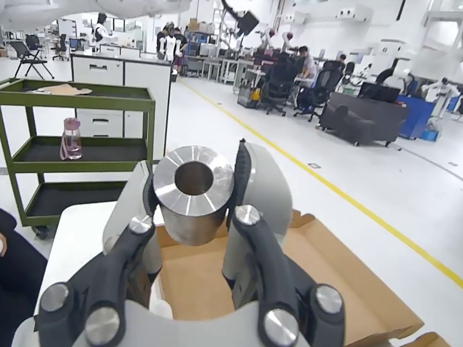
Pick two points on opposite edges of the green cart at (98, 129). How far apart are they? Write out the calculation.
Physical size ~ 70.9 cm
Edges: (6, 165), (154, 109)
Size in pixels = sqrt((154 - 6)**2 + (165 - 109)**2) = 158 px
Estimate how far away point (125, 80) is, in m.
1.670
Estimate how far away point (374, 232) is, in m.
1.565
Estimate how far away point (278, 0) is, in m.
5.733
